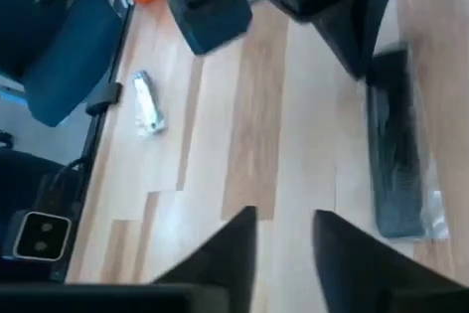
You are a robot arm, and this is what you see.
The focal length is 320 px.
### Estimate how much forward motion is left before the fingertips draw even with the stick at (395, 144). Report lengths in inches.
About 3.7 inches.

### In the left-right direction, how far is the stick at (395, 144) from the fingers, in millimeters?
75 millimeters right.

